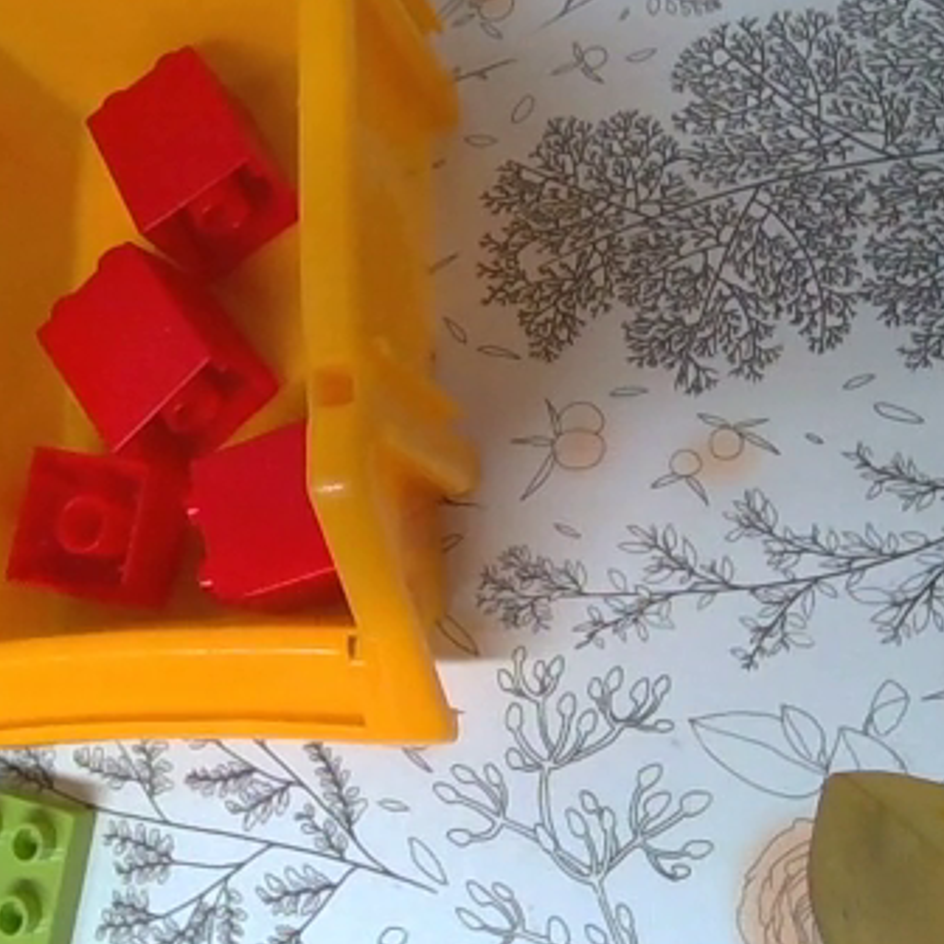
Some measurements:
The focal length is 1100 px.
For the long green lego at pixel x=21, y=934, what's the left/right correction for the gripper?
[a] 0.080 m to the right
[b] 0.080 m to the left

b

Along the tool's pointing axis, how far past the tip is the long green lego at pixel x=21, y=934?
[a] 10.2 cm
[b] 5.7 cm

a

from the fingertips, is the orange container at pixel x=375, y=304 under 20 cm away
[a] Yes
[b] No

a

